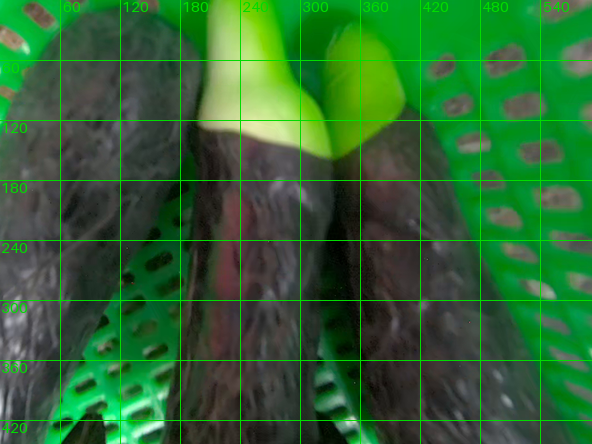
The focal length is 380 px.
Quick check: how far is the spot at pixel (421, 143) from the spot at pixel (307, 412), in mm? It's about 50mm.
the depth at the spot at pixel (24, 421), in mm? It's 60mm away.
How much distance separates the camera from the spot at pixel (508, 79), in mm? It's roughly 86mm from the lens.
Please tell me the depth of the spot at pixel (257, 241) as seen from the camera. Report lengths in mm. Its depth is about 63mm.
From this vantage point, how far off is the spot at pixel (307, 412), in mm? About 67mm.
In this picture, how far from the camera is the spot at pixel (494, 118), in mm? 91mm, roughly.
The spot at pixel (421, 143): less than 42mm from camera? no
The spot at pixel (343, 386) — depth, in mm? The camera is 110mm from the spot at pixel (343, 386).
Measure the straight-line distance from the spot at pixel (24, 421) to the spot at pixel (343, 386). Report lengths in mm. My estimate is 80mm.
